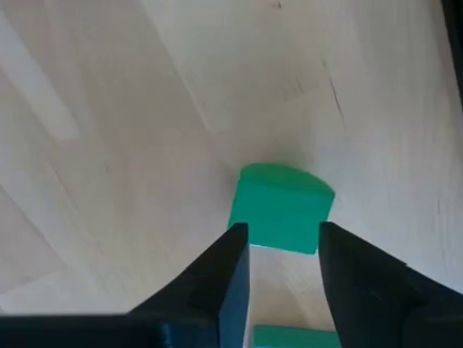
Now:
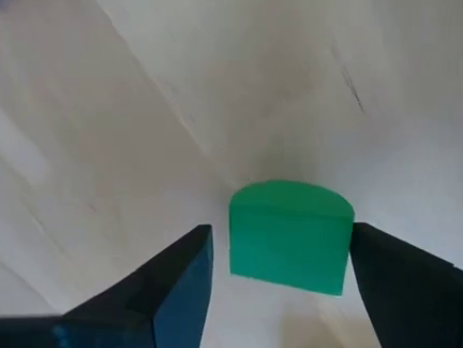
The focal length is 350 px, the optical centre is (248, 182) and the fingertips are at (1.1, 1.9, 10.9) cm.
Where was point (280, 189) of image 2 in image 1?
[275, 171]
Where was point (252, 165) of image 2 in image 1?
[249, 149]
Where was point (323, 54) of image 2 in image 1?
[315, 65]
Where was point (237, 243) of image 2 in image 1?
[238, 212]
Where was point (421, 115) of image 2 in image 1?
[384, 122]
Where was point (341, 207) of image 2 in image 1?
[322, 189]
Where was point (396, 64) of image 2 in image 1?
[369, 80]
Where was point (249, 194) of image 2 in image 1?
[251, 173]
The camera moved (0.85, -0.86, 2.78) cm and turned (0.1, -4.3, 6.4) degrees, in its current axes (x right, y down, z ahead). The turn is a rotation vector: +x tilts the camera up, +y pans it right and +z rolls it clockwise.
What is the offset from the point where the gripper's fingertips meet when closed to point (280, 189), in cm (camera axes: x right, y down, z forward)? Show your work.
Same point in image 1: (275, 171)
Lens distortion: small
Without the rotation = (275, 171) rotated by (-0.1, 4.3, -6.4) degrees = (300, 167)
Parallax in y = 167 - 189 = -22 px
Pixels from centre = 167 - 182 = -15 px
Depth = (focal length × move down - pixels from centre × move ahead) / parallax = (350 × (-0.86) - (-15) × 2.78) / (-22) = (-301 - (-41.7)) / (-22) = -259.3 / (-22) = 11.8 cm
Right of the camera = (x - centre x) × depth / focal length = (280 - 248) × 11.8 / 350 = 1.1 cm
Down from the camera = (y - centre y) × depth / focal length = (189 - 182) × 11.8 / 350 = 0.2 cm
From the fingertips = (right, down, depth) - fingertips = (1.1, 0.2, 11.8) - (1.1, 1.9, 10.9) = (0.0, -1.7, 0.9) cm
If I closed now, would that point be between the fingertips? maybe
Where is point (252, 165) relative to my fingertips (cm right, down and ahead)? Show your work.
Same point in image 1: (249, 149)
Lens distortion: small
Without the rotation = (249, 149) rotated by (-0.1, 4.3, -6.4) degrees = (272, 148)
Parallax in x = 272 - 252 = 20 px
Pixels from centre = 272 - 248 = 24 px
Depth = (focal length × move right - pixels from centre × move ahead) / parallax = (350 × 0.85 - 24 × 2.78) / 20 = (297.5 - 66.72) / 20 = 230.78 / 20 = 11.5 cm
Right of the camera = (x - centre x) × depth / focal length = (252 - 248) × 11.5 / 350 = 0.1 cm
Down from the camera = (y - centre y) × depth / focal length = (165 - 182) × 11.5 / 350 = -0.6 cm
From the fingertips = (right, down, depth) - fingertips = (0.1, -0.6, 11.5) - (1.1, 1.9, 10.9) = (-1.0, -2.5, 0.6) cm
If I closed now, would that point be between the fingertips? no
